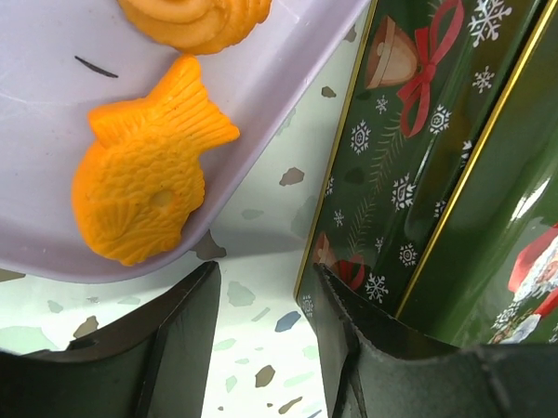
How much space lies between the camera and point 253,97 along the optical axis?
114 mm

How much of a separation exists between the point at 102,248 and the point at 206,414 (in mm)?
152

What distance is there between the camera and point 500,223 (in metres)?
0.086

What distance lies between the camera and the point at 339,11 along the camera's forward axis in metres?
0.104

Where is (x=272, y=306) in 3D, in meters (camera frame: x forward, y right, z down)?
(0.178, -0.003, 0.048)

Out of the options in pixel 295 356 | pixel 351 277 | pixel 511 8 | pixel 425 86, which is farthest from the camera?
pixel 295 356

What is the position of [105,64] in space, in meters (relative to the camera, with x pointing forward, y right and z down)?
(0.096, -0.046, -0.038)

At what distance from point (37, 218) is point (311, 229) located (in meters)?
0.100

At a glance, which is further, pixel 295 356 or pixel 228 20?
pixel 295 356

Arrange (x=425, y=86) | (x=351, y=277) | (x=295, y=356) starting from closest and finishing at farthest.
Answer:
1. (x=425, y=86)
2. (x=351, y=277)
3. (x=295, y=356)

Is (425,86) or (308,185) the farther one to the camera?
(308,185)

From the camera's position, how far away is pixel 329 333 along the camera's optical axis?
0.097m

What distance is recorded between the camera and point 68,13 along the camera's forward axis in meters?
0.087

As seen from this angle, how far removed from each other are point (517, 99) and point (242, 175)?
0.075m

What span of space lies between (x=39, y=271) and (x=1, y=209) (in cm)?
2.2

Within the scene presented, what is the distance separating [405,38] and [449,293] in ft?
0.235

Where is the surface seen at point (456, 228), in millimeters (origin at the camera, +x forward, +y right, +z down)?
(93, 46, 5)

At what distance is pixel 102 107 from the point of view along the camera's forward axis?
94mm

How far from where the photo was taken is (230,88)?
111mm

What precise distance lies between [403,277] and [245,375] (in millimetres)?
131

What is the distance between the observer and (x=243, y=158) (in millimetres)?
114

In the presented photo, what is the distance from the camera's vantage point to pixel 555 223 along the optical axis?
3.66 inches
